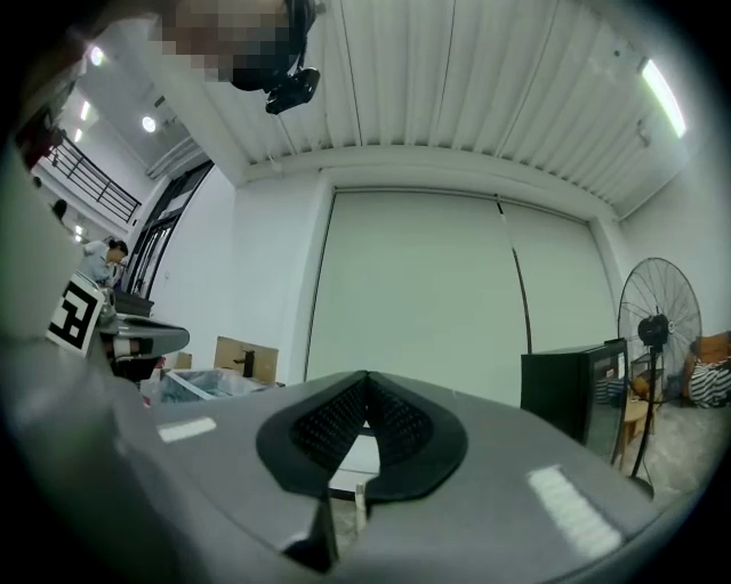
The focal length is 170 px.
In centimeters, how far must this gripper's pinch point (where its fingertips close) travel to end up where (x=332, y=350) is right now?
116.6

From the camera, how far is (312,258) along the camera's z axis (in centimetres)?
128.3

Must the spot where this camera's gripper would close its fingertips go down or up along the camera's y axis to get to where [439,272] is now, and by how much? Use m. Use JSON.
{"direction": "up", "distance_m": 0.178}

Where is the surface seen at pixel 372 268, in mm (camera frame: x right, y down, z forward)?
(42, -152, 1342)

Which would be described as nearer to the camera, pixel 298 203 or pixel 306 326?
pixel 306 326

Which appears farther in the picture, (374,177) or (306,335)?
(374,177)

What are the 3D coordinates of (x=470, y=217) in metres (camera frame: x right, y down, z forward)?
(0.966, -0.668, 1.423)

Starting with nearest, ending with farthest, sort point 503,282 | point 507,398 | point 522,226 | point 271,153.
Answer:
point 507,398 → point 503,282 → point 522,226 → point 271,153

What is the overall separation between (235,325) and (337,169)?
1.65m

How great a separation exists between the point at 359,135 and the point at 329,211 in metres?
0.82

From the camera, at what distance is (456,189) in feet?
4.98

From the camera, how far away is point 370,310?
4.076 feet

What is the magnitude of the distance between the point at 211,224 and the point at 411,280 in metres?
2.22

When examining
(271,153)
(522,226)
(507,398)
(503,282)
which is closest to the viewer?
(507,398)

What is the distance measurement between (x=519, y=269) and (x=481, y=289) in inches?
18.46

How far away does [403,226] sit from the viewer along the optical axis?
1440 millimetres

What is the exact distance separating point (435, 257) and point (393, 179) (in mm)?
900

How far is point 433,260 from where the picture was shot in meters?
1.32

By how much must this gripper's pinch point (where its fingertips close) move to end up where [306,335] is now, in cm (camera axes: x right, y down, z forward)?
(-43.7, 29.7, 108.9)

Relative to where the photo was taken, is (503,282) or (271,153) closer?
(503,282)

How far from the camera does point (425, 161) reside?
135.2 cm

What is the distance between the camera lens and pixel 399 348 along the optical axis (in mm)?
1148

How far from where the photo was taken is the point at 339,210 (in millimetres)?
1562

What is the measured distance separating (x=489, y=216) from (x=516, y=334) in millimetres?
1125

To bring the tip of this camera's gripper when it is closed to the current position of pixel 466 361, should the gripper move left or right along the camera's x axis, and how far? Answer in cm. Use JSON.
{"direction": "right", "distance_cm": 71.1}

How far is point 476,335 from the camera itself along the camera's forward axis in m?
1.12

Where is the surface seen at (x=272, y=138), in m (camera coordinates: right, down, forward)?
(-0.984, -1.551, 1.315)
